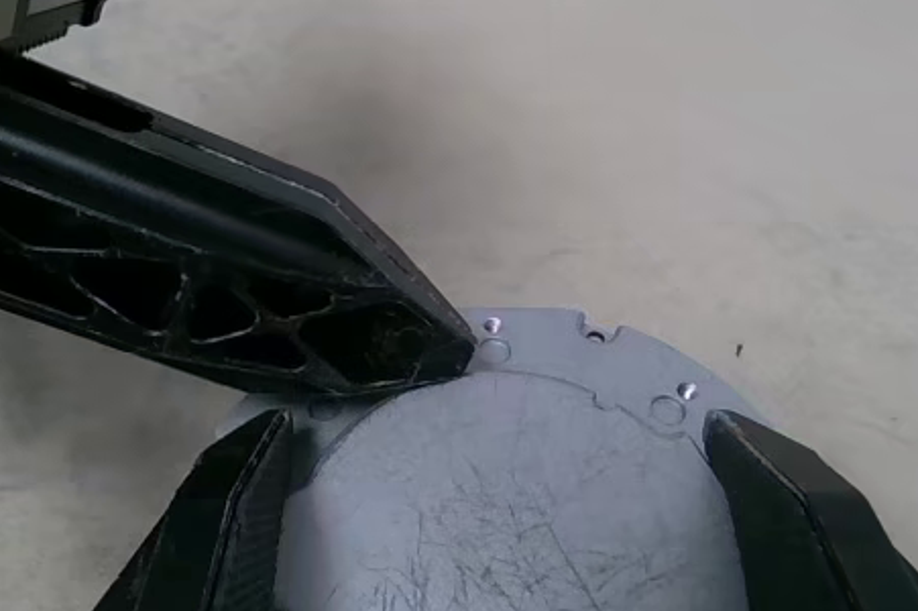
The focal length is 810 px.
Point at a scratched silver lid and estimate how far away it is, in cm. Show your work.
Pixel: (511, 589)
Opposite edges: (281, 559), (737, 559)
Span in pixels = 737 − 281 = 456 px
Real span ≈ 5.3 cm
Distance = focal length × real span ÷ span in pixels = 810 × 5.3 ÷ 456 = 9.4 cm
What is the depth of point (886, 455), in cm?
12.7
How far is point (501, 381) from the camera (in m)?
0.110
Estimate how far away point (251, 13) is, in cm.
19.1
